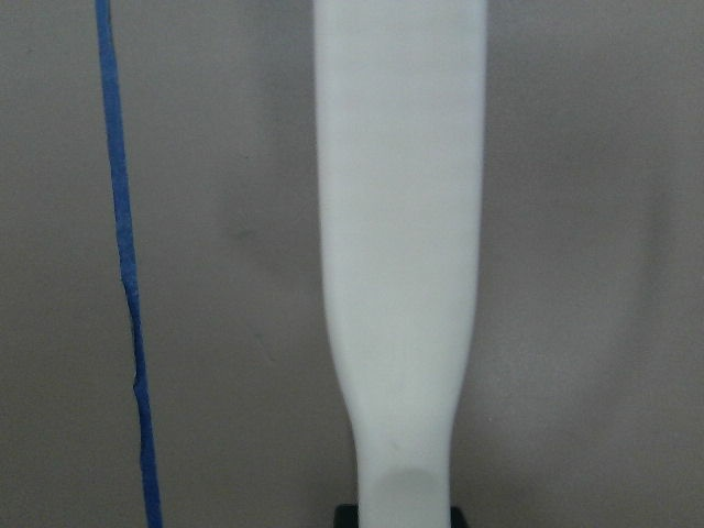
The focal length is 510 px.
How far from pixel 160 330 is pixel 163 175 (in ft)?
0.29

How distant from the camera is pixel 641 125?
0.25m

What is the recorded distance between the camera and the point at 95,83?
27.9cm

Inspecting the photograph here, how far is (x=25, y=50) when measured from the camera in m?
0.28

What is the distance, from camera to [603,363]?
0.892 feet

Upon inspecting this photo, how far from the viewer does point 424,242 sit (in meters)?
0.13

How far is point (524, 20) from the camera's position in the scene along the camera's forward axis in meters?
0.25

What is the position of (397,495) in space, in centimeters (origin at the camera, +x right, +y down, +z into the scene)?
(1.2, 6.2, 13.6)

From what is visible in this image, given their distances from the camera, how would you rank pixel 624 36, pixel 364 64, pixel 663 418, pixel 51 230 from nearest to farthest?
1. pixel 364 64
2. pixel 624 36
3. pixel 663 418
4. pixel 51 230

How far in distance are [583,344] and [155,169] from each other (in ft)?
0.82

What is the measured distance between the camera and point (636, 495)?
28.0cm

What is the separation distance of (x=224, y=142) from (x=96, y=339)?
139 millimetres

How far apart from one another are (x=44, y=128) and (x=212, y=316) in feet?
0.46

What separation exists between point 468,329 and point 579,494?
210mm

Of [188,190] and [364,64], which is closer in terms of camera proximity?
[364,64]

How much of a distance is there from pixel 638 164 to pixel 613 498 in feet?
0.60

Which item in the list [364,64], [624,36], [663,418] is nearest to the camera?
[364,64]

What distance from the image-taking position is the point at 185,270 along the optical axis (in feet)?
0.95

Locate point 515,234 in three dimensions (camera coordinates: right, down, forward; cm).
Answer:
(8.5, -1.4, 26.8)

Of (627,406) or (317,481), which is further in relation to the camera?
(317,481)

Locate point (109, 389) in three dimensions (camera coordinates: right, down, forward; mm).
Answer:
(-145, 76, 303)

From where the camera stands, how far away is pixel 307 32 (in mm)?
264

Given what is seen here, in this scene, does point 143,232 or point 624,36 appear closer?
point 624,36
